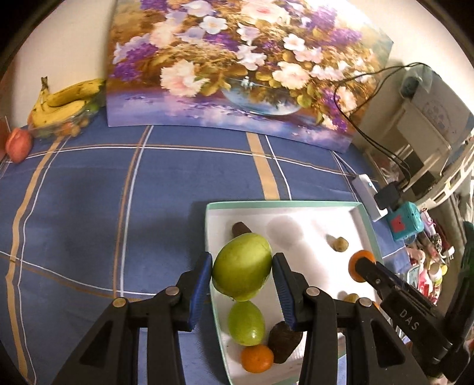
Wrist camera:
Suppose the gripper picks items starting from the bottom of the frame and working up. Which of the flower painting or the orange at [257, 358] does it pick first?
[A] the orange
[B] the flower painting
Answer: A
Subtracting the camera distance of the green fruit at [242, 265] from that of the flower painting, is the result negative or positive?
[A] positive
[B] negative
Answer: A
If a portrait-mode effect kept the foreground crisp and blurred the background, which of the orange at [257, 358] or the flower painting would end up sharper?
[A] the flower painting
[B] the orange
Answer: B
